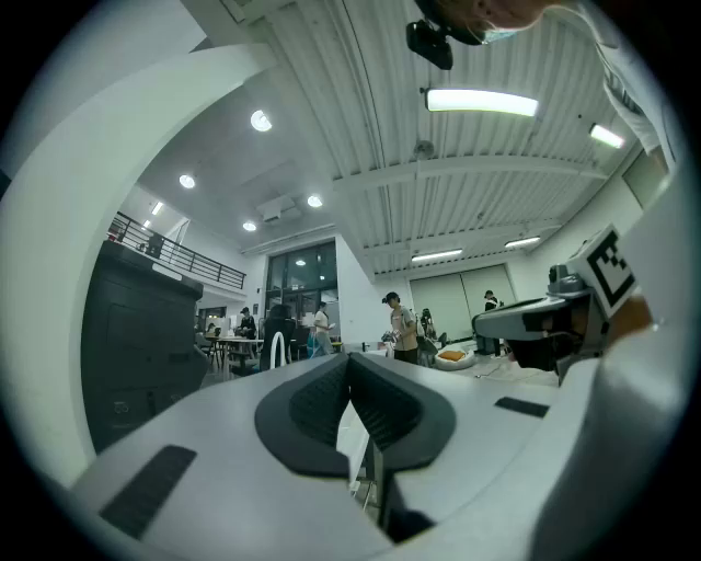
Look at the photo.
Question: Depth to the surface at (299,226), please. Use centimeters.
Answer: 596.6 cm

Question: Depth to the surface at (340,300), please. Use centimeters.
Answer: 535.7 cm

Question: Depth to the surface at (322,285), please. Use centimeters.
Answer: 601.7 cm

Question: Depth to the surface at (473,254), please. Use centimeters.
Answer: 422.9 cm

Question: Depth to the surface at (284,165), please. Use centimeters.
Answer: 381.0 cm

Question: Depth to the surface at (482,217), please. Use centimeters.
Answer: 266.5 cm

